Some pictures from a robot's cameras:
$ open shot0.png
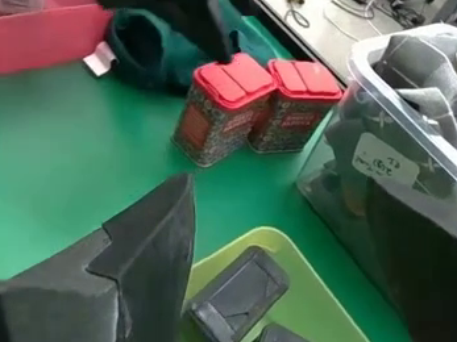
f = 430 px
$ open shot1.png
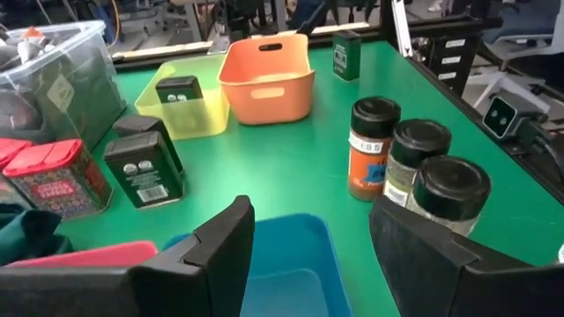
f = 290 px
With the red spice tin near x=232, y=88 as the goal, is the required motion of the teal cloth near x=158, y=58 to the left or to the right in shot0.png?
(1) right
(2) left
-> 1
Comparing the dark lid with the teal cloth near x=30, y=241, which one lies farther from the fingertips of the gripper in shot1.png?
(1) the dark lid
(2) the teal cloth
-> 2
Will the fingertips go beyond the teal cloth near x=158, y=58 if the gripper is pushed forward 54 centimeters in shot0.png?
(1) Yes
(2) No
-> 1
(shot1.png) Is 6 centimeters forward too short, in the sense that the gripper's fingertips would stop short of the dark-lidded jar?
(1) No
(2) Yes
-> 2
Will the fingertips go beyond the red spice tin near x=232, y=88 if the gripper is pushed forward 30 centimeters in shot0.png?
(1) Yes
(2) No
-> 1
